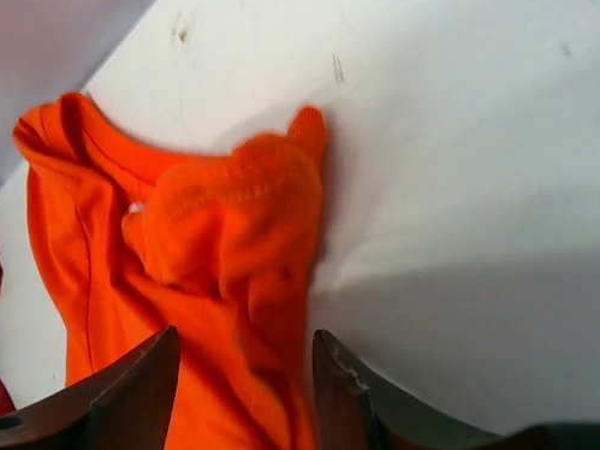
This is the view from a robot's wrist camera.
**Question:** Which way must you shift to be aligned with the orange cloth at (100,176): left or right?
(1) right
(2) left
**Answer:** 2

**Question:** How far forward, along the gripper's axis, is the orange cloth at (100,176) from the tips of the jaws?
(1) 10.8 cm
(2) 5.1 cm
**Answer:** 1

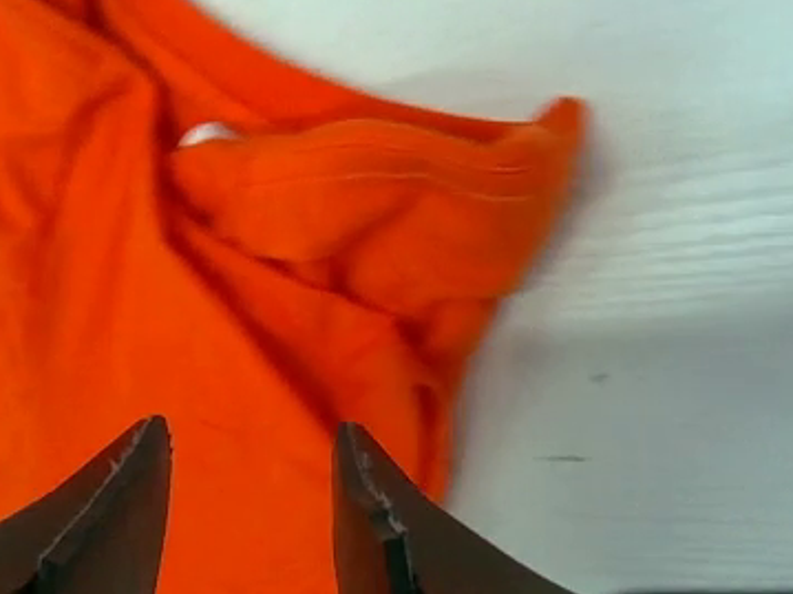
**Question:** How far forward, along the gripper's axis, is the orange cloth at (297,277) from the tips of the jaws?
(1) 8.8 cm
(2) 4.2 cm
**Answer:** 1

